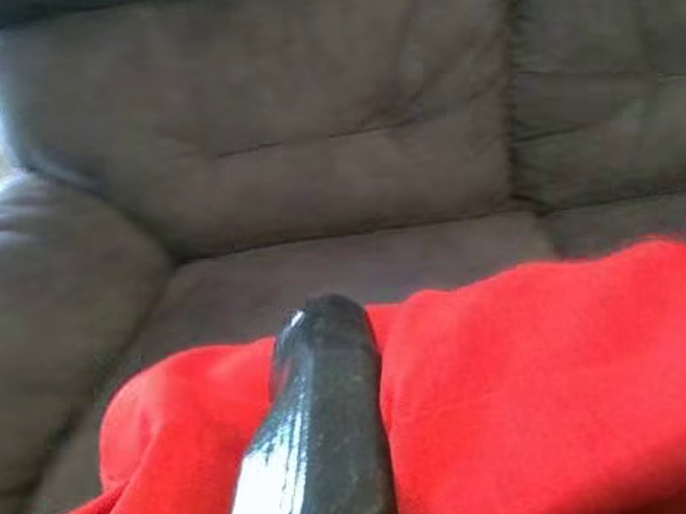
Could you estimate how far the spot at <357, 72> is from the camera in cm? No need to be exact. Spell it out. sixty-nine centimetres
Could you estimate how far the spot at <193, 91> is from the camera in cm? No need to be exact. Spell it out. seventy-two centimetres
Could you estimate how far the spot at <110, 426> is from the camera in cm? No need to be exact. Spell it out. eleven centimetres
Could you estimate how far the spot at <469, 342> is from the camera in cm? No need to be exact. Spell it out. seven centimetres
